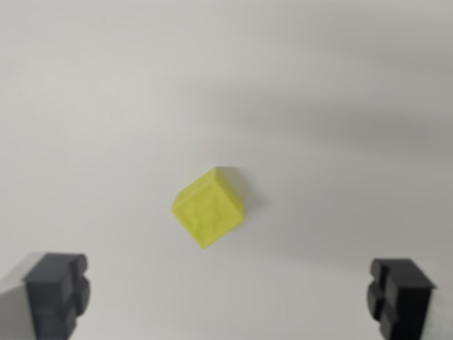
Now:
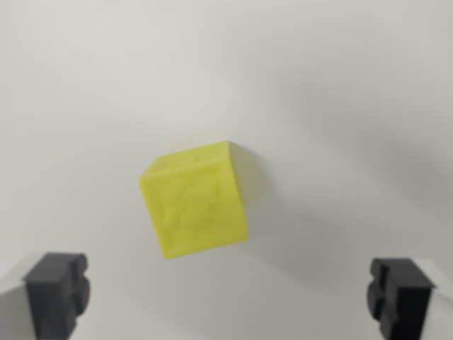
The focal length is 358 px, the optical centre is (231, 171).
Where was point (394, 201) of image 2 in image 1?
[335, 164]
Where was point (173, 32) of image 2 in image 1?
[160, 117]
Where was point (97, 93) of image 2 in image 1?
[130, 169]
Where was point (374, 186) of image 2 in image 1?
[317, 160]
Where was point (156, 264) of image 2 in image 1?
[203, 258]
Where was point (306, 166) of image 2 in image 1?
[270, 163]
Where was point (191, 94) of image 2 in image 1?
[184, 148]
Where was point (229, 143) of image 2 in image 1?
[216, 168]
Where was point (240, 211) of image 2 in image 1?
[233, 206]
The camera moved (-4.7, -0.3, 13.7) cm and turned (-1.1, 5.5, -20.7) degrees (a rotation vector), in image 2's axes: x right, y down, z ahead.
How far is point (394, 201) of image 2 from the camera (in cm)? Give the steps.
Same point in image 1: (335, 164)
Lens distortion: small
With the camera's turn undone = (335, 164) rotated by (1.1, -5.5, 20.7) degrees = (296, 188)
Disparity in x = 296 - 394 = -98 px
Pixels from centre = 296 - 231 = 65 px
Depth = (focal length * move right - pixels from centre * move ahead) / disparity = (358 * (-4.7) - 65 * 13.7) / (-98) = (-1682.6 - 890.5) / (-98) = -2573.1 / (-98) = 26.3 cm
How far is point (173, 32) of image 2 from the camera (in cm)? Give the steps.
Same point in image 1: (160, 117)
Lens distortion: small
With the camera's turn undone = (160, 117) rotated by (1.1, -5.5, 20.7) degrees = (150, 80)
Disparity in y = 80 - 32 = 48 px
Pixels from centre = 80 - 171 = -91 px
Depth = (focal length * move down - pixels from centre * move ahead) / disparity = (358 * (-0.3) - (-91) * 13.7) / 48 = (-107.4 - (-1246.7)) / 48 = 1139.3 / 48 = 23.7 cm
